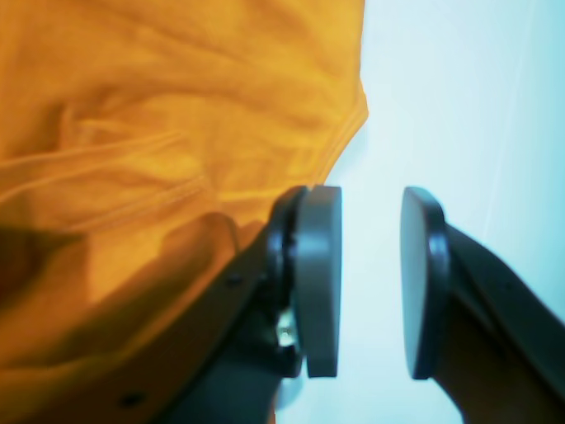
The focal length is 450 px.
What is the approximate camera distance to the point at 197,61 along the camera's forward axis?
0.618 feet

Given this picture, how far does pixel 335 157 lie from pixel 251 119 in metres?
0.048

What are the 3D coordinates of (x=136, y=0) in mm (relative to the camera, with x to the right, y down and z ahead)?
(-49, -73, 172)

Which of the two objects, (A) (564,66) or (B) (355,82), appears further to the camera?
(A) (564,66)

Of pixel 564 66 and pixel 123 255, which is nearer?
pixel 123 255

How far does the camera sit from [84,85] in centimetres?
16.6

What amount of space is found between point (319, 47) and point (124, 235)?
0.401 ft

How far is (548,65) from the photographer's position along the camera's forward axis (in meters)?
0.386

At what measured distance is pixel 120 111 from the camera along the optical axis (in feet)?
0.574

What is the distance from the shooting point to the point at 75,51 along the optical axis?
162mm

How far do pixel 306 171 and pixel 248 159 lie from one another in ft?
0.099

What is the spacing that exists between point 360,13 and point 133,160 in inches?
5.37

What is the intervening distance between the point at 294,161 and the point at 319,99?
0.107 ft

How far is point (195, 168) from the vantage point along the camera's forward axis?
190 millimetres

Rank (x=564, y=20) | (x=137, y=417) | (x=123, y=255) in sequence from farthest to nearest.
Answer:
(x=564, y=20)
(x=123, y=255)
(x=137, y=417)

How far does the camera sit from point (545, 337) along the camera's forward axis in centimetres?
6.2

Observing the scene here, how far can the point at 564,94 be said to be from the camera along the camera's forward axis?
0.415 m

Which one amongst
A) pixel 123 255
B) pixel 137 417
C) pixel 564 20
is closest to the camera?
pixel 137 417

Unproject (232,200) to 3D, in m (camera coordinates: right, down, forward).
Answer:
(-0.020, -0.005, 0.203)

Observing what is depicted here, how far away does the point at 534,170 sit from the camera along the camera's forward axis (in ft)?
1.283

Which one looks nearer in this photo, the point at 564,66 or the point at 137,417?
the point at 137,417

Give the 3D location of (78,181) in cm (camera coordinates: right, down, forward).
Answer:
(-6.5, -0.9, 16.3)

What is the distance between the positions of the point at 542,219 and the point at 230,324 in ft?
1.418
